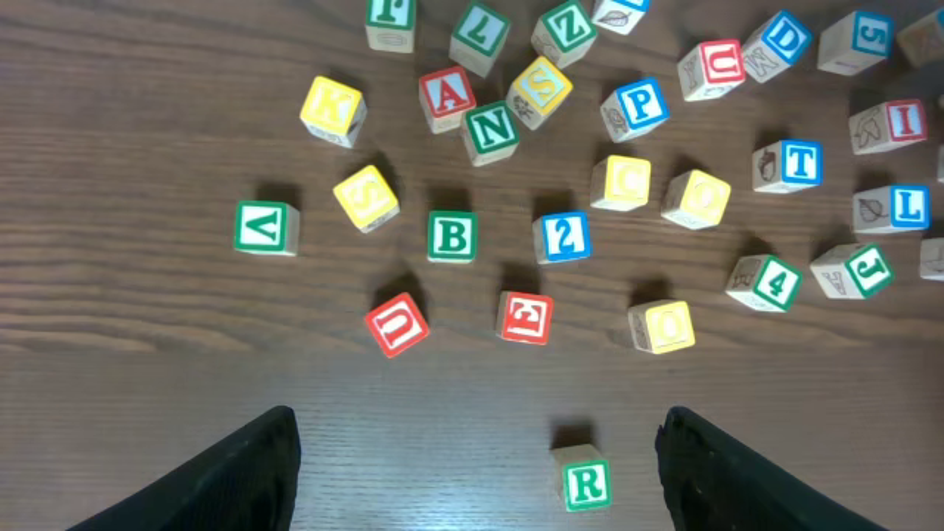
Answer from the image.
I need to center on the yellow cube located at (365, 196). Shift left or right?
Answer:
Left
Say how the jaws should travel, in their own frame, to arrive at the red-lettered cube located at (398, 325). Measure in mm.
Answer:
Left by 47 millimetres, then down by 90 millimetres, then forward by 177 millimetres
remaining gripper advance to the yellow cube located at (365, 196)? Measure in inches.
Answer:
8.4 inches
